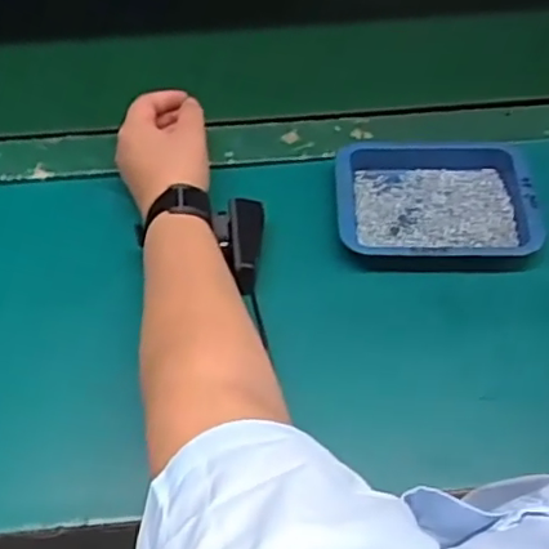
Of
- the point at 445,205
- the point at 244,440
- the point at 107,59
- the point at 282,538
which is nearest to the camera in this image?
the point at 282,538

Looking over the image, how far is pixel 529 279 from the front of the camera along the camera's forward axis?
0.58 meters

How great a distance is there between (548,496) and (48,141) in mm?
518

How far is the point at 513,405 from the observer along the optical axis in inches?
20.25

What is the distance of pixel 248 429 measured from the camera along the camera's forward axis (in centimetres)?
33.3

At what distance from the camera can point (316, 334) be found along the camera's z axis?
0.55 metres

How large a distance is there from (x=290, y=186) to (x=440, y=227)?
0.13 metres

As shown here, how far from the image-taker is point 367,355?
54.0cm

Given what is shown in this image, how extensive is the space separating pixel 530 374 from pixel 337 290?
0.504ft

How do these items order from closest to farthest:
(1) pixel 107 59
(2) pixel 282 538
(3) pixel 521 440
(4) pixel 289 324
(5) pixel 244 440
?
(2) pixel 282 538, (5) pixel 244 440, (3) pixel 521 440, (4) pixel 289 324, (1) pixel 107 59

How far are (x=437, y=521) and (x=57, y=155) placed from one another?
468 millimetres

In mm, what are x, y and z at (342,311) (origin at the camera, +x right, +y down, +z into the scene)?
(52, 28, 561)

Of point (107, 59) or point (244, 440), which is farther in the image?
point (107, 59)

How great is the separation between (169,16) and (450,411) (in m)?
0.68

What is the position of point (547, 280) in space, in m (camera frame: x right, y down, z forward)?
(0.213, 0.005, 0.578)

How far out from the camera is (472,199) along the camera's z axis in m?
0.62

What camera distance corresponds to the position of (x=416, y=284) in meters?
0.58

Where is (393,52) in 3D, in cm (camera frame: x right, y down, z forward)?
(12.6, -23.4, 78.7)

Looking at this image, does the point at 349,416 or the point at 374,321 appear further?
the point at 374,321

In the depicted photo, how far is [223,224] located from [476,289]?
0.669ft

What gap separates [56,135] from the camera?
660mm

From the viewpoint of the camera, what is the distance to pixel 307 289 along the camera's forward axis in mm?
568

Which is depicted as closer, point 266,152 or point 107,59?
point 266,152
